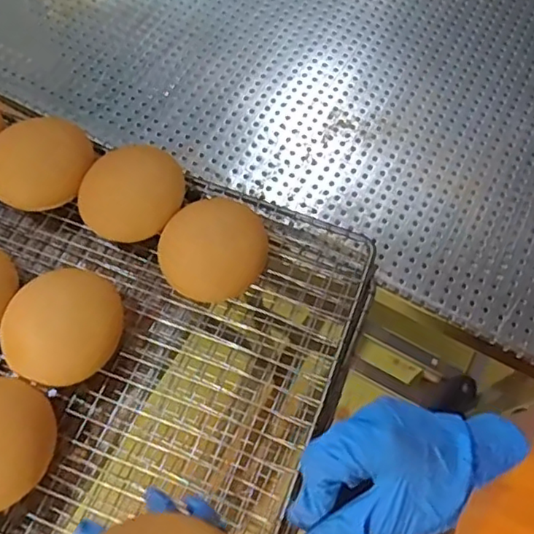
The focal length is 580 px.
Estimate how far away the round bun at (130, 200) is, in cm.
57.7
